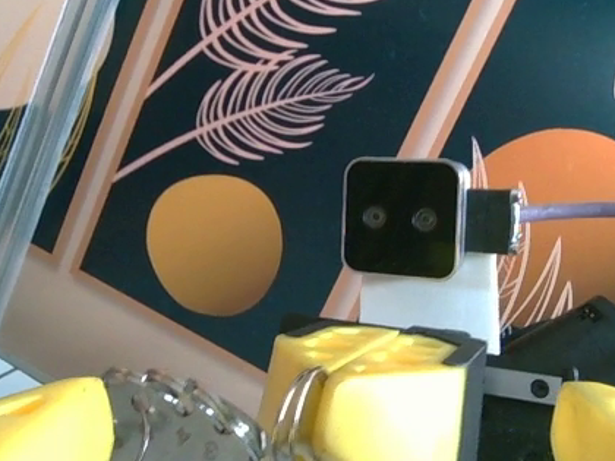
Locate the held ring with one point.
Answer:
(290,422)

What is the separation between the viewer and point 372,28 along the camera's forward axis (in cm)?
63.1

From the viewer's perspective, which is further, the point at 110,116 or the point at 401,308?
the point at 110,116

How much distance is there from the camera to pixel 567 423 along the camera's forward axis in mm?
91

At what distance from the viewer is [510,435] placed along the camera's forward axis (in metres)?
0.185

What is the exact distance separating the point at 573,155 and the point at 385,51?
232 mm

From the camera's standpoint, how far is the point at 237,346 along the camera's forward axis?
0.733m

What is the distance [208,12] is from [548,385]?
1.979 feet

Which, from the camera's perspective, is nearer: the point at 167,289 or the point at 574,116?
the point at 574,116

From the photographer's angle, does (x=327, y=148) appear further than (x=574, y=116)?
Yes

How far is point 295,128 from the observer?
0.670 meters

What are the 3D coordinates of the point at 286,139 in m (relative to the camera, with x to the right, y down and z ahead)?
(-0.025, -0.107, 0.675)

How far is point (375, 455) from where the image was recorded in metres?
0.122

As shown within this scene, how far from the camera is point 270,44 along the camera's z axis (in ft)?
2.167

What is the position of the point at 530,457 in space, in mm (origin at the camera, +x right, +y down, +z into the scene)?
(69, 70, 180)

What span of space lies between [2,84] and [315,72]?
353 millimetres

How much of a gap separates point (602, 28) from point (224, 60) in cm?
41.5

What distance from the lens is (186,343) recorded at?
74.5 centimetres
